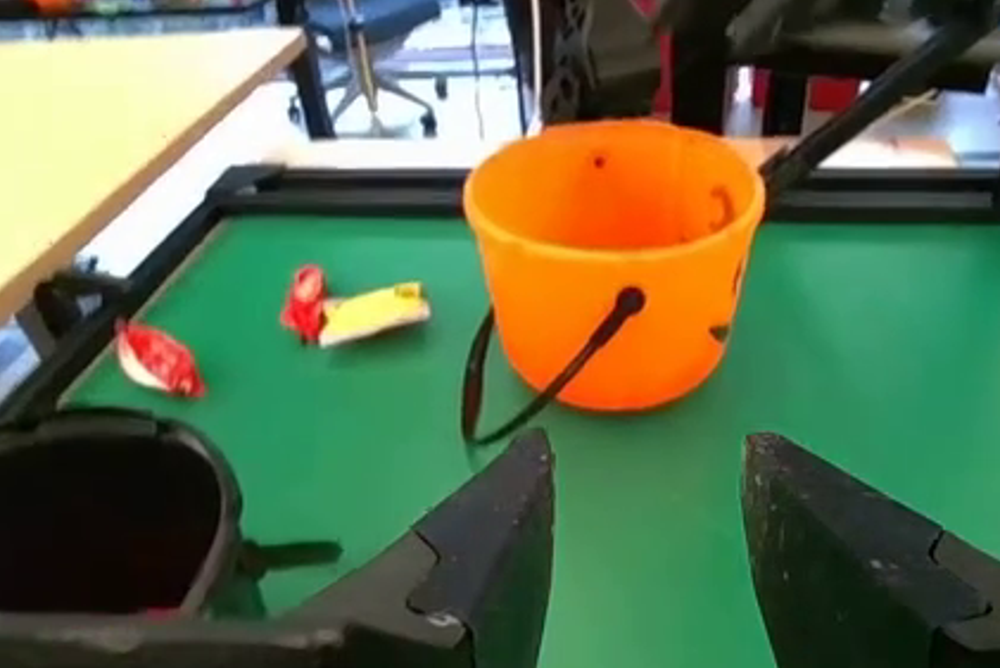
Input: Does the orange bucket at (611,208) stretch wider than 30 cm? (yes/no)
Output: no
Input: Estimate how far from the lens the yellow sour candy at (390,307) is.
Output: about 56.6 cm
Input: How far away does the orange bucket at (611,208) sit from the point where this was shot?
Output: about 55.6 cm
